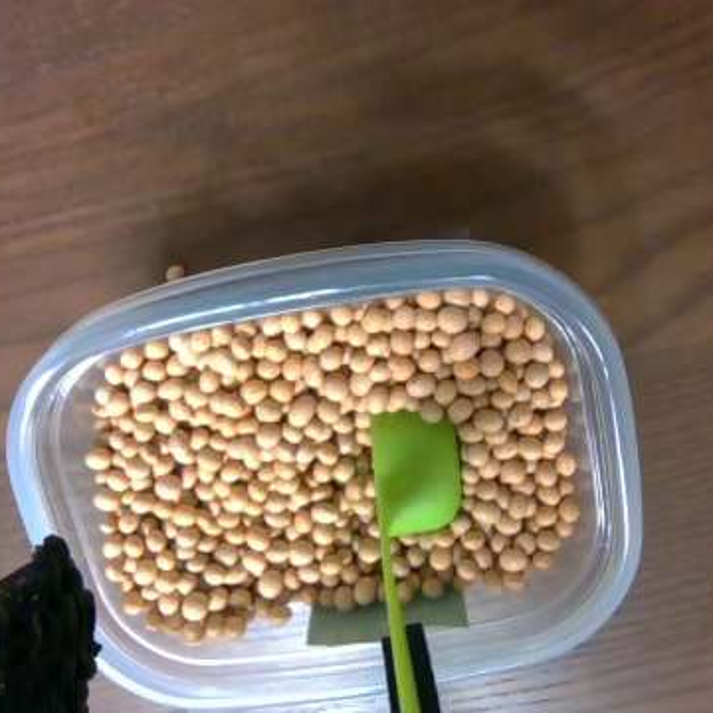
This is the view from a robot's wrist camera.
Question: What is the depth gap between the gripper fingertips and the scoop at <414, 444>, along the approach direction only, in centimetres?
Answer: 7.7 cm

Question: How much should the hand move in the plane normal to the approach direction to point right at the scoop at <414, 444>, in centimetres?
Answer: 0.8 cm to the right, then 2.4 cm down

